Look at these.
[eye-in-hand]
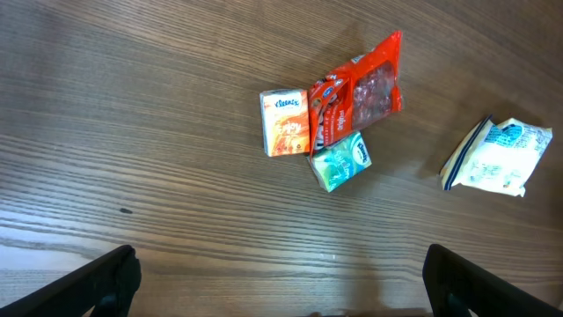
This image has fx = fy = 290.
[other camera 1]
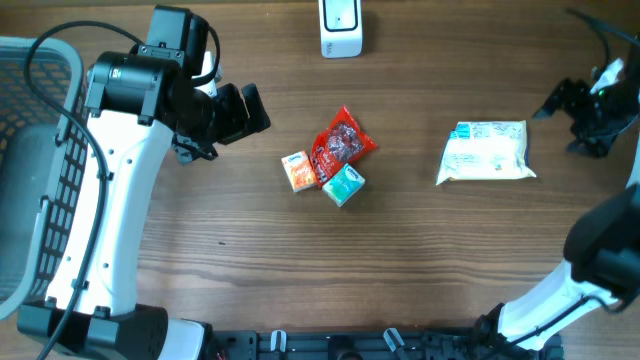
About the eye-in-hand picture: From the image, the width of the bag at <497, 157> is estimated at 14.0 centimeters.
